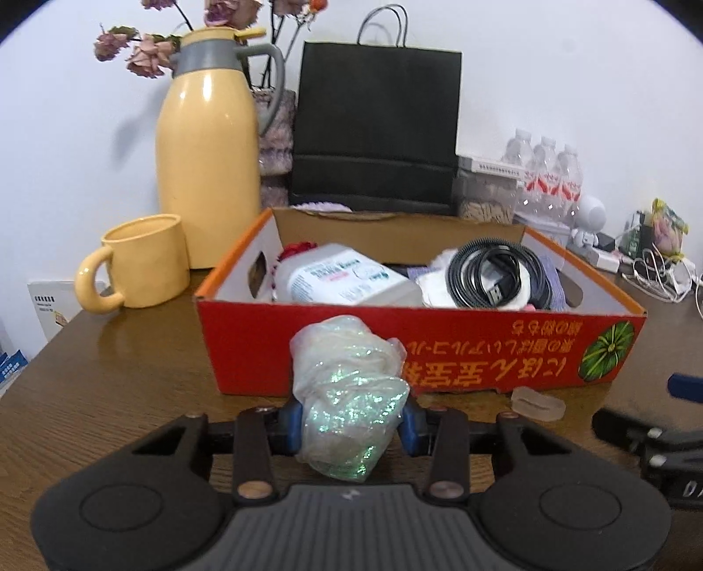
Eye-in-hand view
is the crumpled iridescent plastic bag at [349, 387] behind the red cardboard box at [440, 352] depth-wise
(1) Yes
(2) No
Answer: (2)
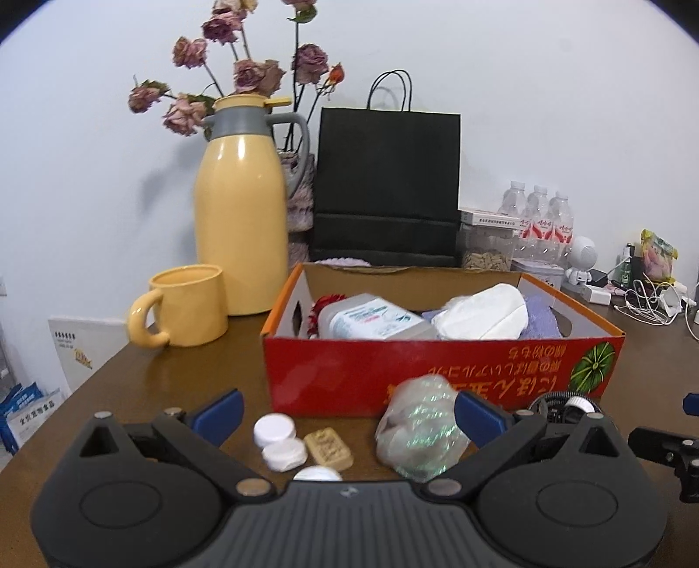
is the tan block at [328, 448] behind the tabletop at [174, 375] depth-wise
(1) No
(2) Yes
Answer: (1)
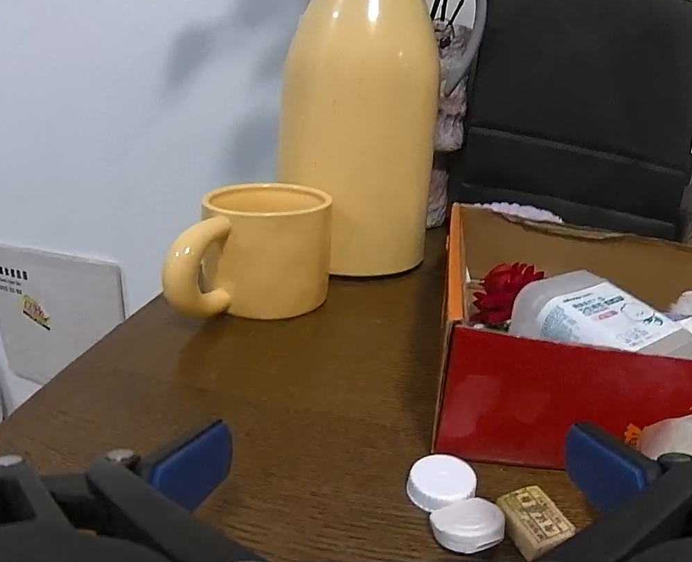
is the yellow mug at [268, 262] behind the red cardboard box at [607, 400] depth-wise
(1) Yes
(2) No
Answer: (1)
